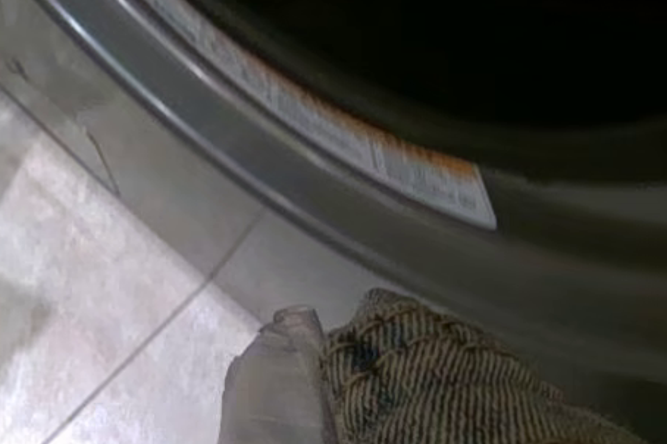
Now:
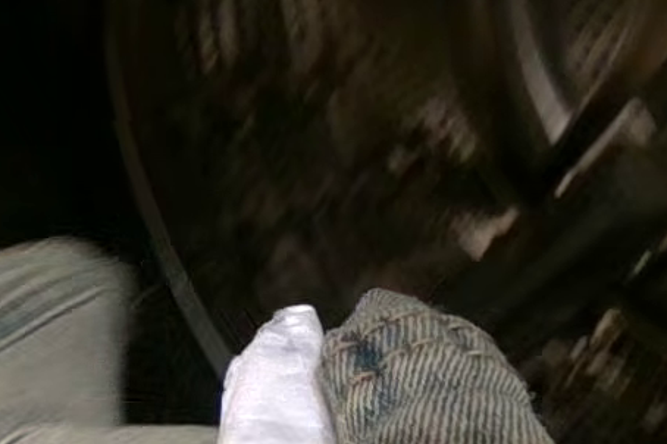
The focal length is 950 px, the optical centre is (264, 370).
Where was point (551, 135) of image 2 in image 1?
out of view
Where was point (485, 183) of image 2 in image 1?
out of view
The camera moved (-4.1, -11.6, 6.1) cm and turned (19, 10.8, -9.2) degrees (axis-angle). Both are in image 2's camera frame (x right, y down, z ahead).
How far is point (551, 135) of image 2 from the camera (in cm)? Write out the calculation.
Match in image 1: out of view, so can't triangulate
Depth ≈ 70.8 cm
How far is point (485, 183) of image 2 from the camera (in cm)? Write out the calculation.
Match in image 1: out of view, so can't triangulate
Depth ≈ 72.1 cm
